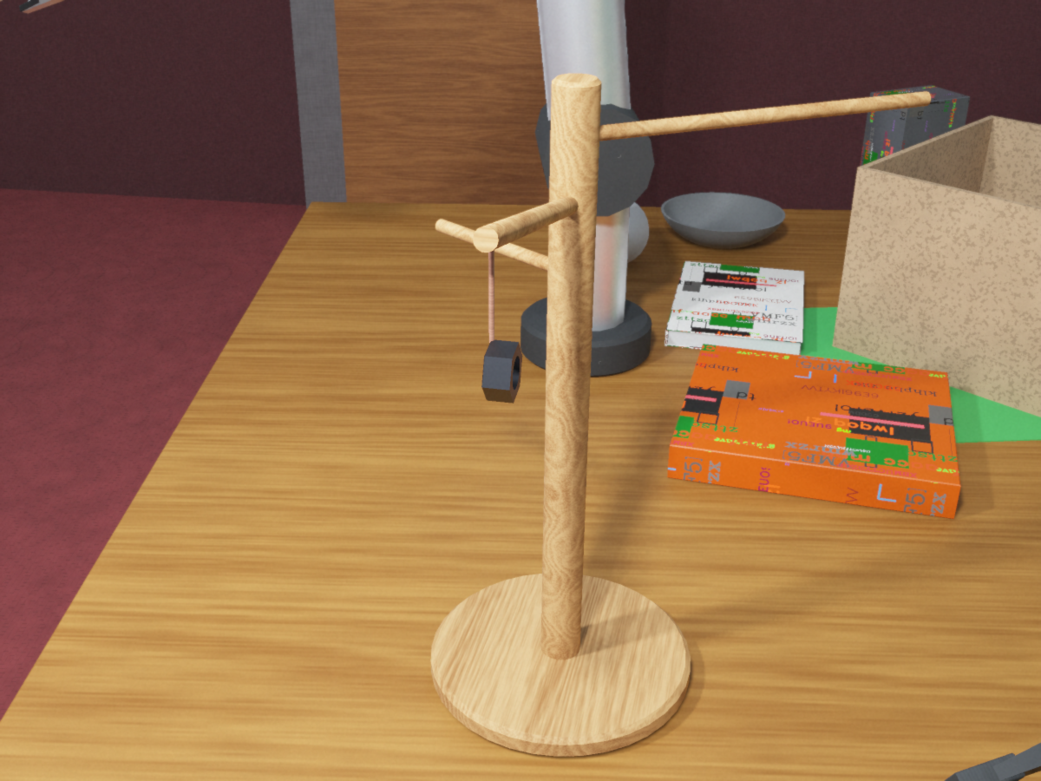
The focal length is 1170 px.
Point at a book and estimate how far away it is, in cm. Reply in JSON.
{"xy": [737, 308], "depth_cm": 112.2}
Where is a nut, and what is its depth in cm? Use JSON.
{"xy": [501, 370], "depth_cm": 41.1}
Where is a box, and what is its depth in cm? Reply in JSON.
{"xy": [819, 430], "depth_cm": 88.3}
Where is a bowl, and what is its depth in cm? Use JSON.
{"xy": [722, 219], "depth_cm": 138.3}
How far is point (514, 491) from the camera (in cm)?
85.9
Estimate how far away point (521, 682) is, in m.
0.655
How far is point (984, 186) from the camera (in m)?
1.197
